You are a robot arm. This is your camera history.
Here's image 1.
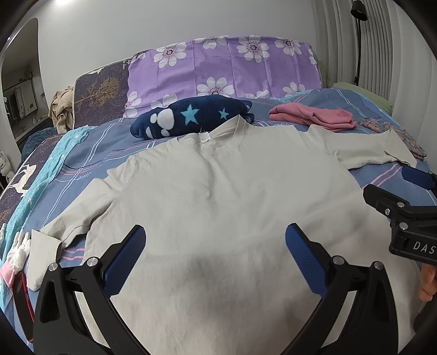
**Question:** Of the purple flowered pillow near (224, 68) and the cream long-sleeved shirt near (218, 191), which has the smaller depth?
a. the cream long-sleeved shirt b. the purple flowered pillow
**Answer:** a. the cream long-sleeved shirt

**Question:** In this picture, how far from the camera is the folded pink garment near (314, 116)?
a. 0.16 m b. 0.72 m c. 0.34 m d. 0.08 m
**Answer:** c. 0.34 m

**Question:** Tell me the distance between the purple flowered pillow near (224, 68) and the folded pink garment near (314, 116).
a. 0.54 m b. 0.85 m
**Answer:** b. 0.85 m

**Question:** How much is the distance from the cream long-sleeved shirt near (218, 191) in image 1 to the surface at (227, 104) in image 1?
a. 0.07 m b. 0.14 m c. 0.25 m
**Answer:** c. 0.25 m

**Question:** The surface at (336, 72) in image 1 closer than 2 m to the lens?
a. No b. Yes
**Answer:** b. Yes

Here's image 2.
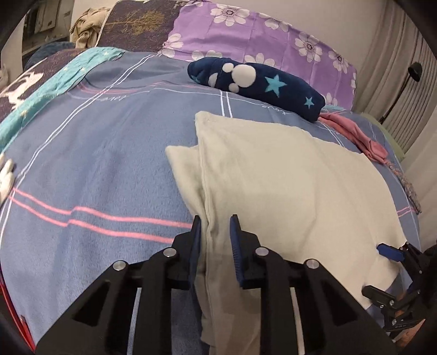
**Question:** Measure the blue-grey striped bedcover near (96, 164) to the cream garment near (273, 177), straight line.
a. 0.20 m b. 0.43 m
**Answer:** a. 0.20 m

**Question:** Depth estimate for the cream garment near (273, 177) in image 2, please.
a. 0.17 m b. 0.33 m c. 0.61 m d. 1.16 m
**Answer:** a. 0.17 m

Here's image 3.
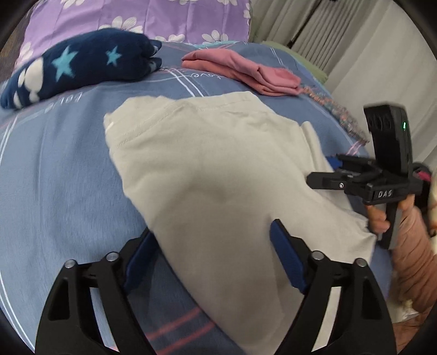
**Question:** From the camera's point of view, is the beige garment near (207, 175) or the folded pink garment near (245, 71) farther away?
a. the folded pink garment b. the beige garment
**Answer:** a. the folded pink garment

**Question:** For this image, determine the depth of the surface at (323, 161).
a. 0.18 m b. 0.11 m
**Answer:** a. 0.18 m

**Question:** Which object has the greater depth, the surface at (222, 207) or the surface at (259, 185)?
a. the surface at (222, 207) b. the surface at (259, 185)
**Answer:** b. the surface at (259, 185)

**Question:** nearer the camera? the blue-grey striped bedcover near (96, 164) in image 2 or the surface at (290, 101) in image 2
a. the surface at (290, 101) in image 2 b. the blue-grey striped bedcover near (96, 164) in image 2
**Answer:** b. the blue-grey striped bedcover near (96, 164) in image 2

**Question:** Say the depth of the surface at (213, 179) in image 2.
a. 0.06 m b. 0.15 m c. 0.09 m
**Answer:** b. 0.15 m

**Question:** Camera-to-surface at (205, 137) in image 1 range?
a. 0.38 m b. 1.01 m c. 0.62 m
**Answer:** a. 0.38 m

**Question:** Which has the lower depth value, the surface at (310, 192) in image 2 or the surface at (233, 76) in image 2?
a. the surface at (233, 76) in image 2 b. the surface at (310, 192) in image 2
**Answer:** b. the surface at (310, 192) in image 2

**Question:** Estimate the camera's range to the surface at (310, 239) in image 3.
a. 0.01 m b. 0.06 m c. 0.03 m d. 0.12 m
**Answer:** d. 0.12 m

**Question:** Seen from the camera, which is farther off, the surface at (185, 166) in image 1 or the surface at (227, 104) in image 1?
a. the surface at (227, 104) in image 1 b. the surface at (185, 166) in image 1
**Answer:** a. the surface at (227, 104) in image 1

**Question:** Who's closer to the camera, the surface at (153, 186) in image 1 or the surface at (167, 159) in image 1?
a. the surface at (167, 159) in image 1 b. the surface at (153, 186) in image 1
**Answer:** b. the surface at (153, 186) in image 1

